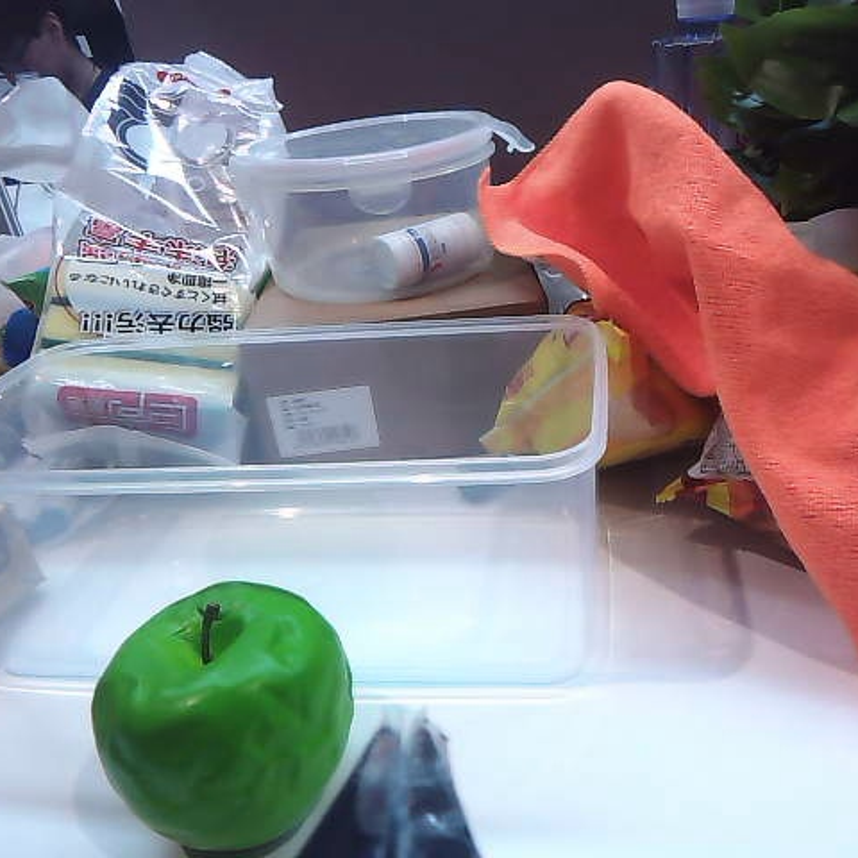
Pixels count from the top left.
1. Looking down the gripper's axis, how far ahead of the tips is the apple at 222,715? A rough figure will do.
10 centimetres
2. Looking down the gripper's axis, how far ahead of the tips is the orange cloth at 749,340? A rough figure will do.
21 centimetres
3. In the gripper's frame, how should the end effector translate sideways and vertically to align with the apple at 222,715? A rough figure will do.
left by 6 centimetres; down by 9 centimetres
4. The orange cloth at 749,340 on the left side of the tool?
no
